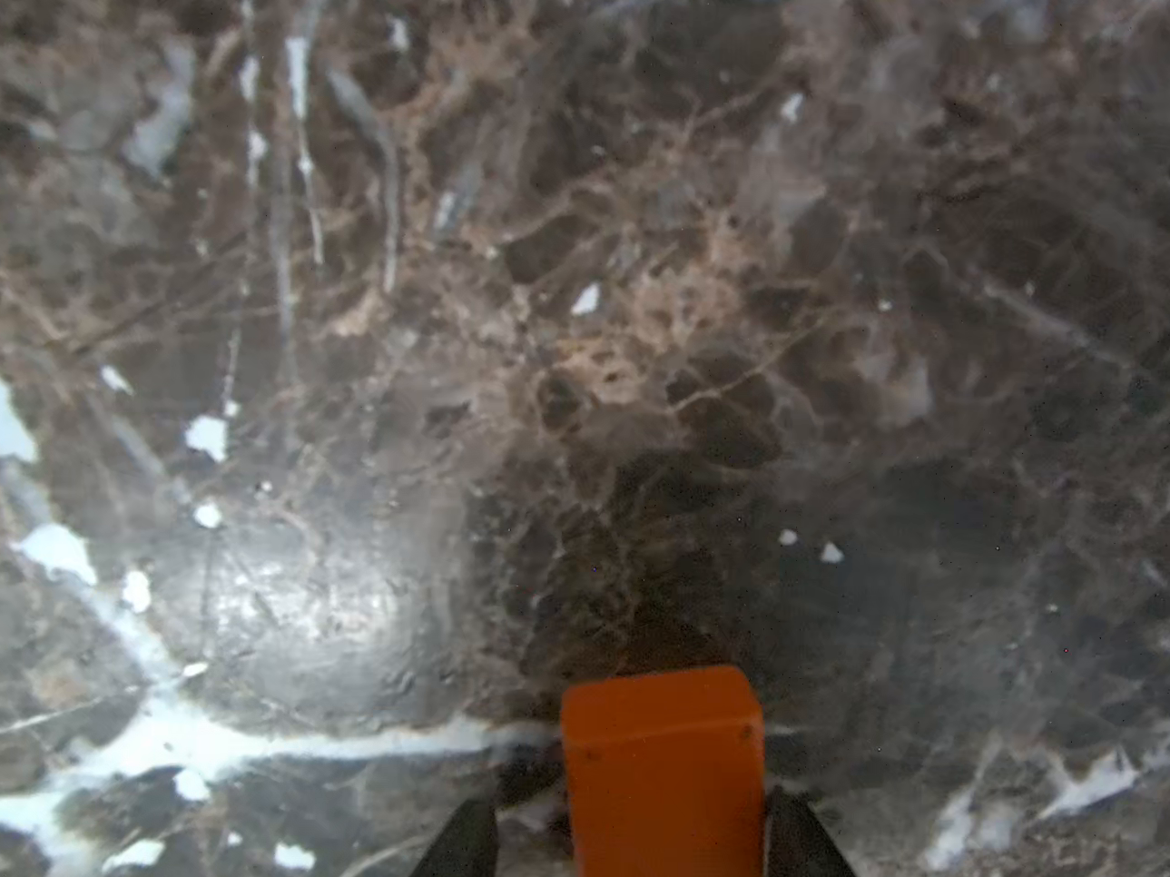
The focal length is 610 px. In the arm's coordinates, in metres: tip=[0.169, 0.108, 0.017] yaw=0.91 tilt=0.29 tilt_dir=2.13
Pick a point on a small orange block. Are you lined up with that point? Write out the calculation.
Small orange block: at (664, 768)
Going straight down, the gripper lands at: (629, 826)
Gap right in the image ≈ 0.004 m
Gap up in the image ≈ 0.012 m
Image right, in the arm's axes = (cos(yaw), sin(yaw)) = (cos(0.91), sin(0.91)) = (0.614, 0.790)
Image up, in the arm's axes = (-sin(yaw), cos(yaw)) = (-0.790, 0.614)
Move = gap right · image right + gap up · image up = 0.004 · (0.614, 0.790) + 0.012 · (-0.790, 0.614) = (-0.007, 0.011) m
New position = tip + move = (0.169, 0.108) + (-0.007, 0.011) = (0.162, 0.119) m
Length of the move = √((-0.007)² + 0.011²) = 0.013 m
Lined up (within 0.02 m)? 0.013 < 0.02, so yes
